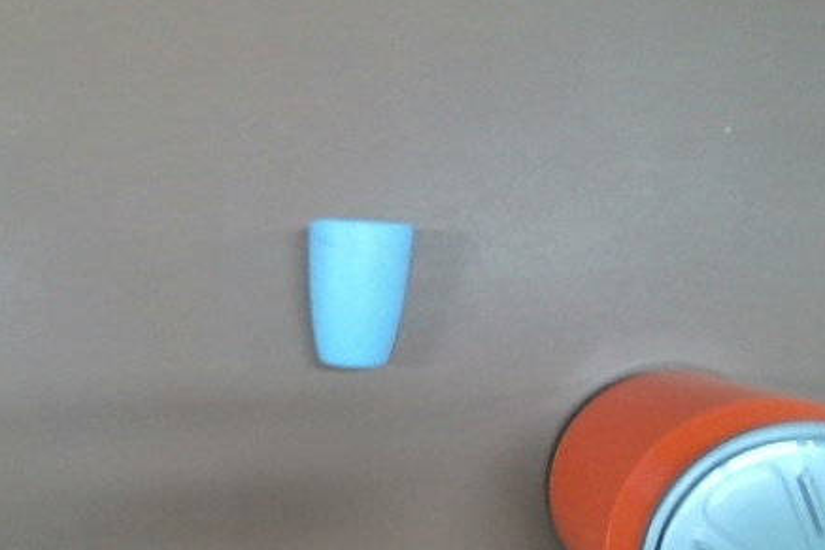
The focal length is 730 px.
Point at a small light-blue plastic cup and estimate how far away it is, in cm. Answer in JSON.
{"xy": [357, 256], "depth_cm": 52.6}
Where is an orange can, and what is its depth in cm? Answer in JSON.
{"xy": [739, 518], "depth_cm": 37.6}
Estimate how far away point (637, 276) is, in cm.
56.7
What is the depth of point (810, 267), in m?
0.550
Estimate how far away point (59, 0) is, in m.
0.605
